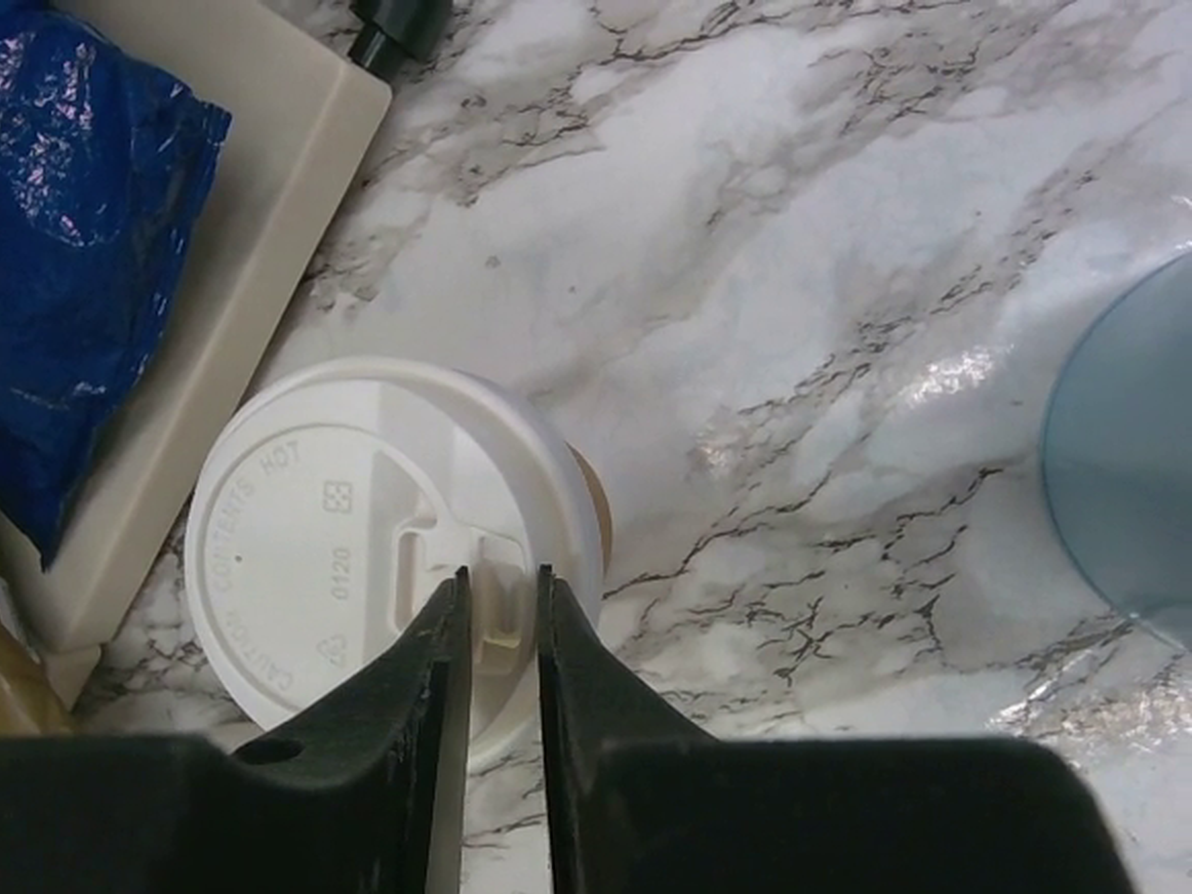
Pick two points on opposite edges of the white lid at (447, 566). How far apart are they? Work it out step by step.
True span ≈ 8.6 cm
Opposite edges: (190, 516), (601, 596)
Span in pixels = sqrt((601 - 190)^2 + (596 - 516)^2) = 419 px
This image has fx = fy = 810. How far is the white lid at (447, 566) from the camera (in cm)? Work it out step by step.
Distance = focal length * true span / span in pixels = 810 * 8.6 / 419 = 16.6 cm
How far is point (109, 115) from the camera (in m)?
0.19
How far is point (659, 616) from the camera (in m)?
0.24
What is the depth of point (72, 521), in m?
0.28
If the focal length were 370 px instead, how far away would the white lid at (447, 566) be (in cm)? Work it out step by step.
Distance = focal length * true span / span in pixels = 370 * 8.6 / 419 = 7.6 cm
